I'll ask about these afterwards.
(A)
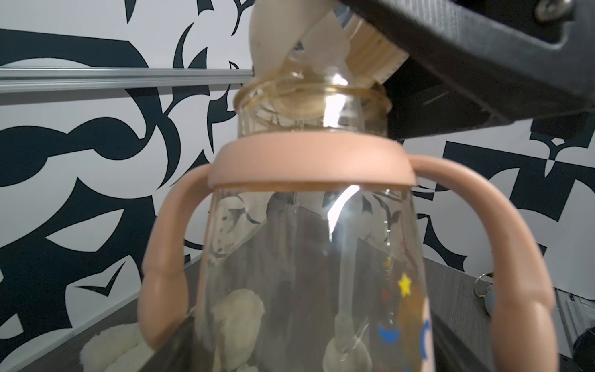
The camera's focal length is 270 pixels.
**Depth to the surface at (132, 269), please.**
23.1 inches

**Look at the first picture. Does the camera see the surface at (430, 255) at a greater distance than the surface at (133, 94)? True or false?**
True

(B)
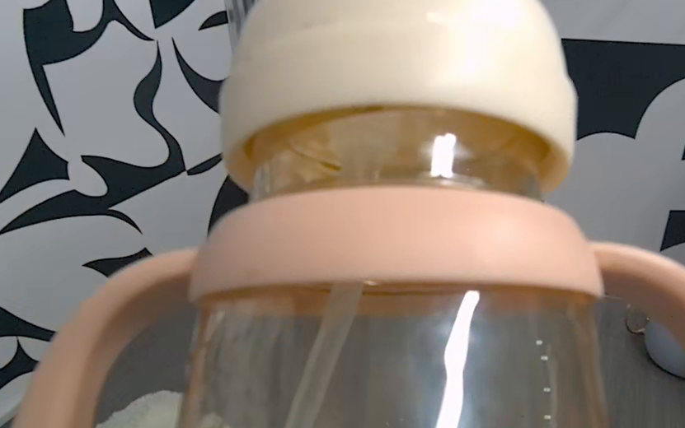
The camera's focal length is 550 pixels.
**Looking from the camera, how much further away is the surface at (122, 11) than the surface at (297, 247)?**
25.7 inches

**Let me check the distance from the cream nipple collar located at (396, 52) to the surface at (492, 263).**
1.1 inches

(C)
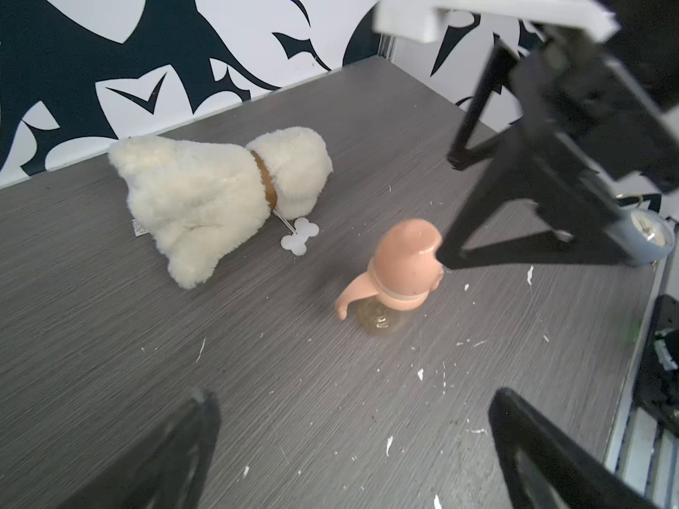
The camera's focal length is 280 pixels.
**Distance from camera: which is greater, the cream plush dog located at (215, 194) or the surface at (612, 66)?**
The cream plush dog located at (215, 194)

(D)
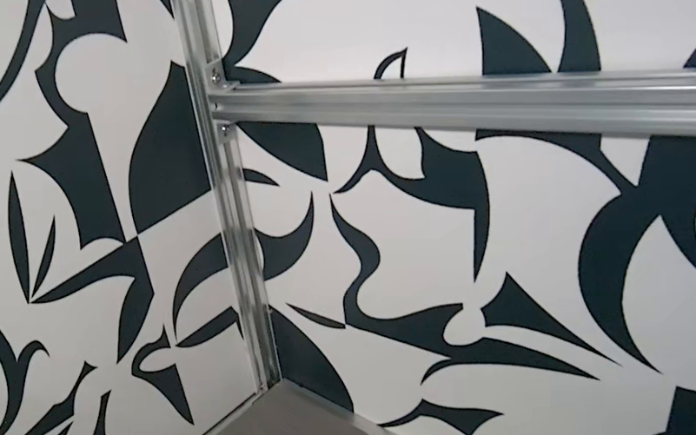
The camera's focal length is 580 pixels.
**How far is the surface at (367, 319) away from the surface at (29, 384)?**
16.6 inches

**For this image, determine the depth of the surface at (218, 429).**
33.9 inches

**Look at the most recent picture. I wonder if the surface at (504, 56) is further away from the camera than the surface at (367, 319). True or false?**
False

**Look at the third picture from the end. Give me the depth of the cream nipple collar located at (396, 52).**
2.7 inches

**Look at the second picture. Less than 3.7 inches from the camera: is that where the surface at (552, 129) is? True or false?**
True

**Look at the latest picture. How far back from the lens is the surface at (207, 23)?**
28.0 inches

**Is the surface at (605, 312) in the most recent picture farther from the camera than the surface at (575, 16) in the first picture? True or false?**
True

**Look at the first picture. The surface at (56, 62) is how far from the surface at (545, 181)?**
38.0 inches

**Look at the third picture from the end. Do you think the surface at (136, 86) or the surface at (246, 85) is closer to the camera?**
The surface at (246, 85)

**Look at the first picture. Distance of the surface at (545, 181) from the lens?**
23.3 inches

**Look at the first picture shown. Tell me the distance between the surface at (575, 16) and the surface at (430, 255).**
32.6 inches

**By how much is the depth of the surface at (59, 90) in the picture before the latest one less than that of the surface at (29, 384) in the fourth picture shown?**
8.8 inches

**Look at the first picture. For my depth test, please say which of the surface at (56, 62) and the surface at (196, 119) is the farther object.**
The surface at (196, 119)

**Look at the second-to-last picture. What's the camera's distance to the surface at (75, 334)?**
11.7 inches

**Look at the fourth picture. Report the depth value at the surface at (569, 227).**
22.5 inches

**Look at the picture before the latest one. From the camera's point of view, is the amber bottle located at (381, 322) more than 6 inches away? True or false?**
True

